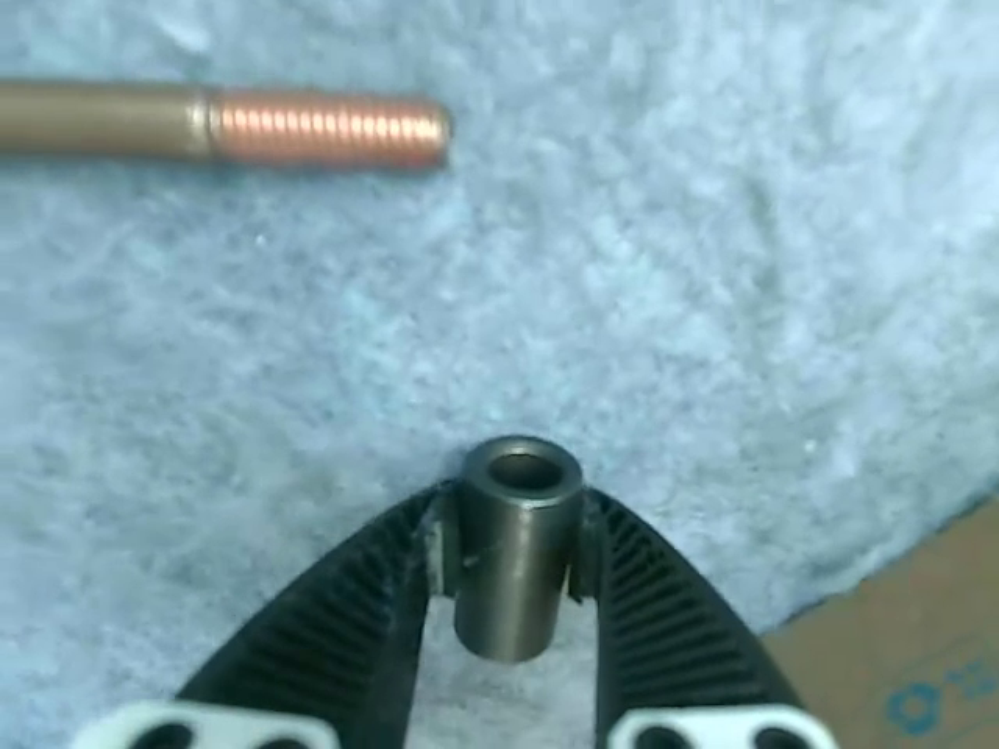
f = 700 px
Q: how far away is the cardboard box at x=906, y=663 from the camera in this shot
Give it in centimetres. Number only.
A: 11
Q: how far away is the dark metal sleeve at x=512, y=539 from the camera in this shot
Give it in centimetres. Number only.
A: 10
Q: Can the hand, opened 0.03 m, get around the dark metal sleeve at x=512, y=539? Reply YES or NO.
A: YES.
